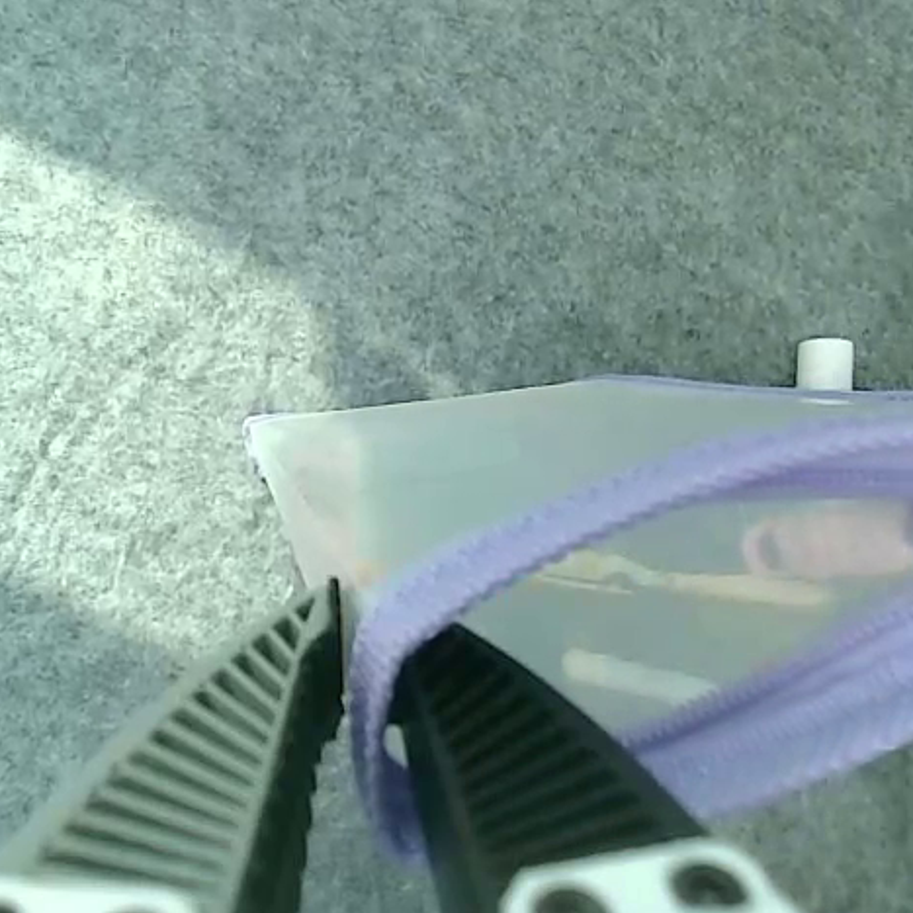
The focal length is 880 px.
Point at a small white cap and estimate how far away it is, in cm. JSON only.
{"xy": [824, 358], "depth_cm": 33.8}
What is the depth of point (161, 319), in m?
0.292
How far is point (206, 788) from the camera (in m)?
0.091
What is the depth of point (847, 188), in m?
0.369
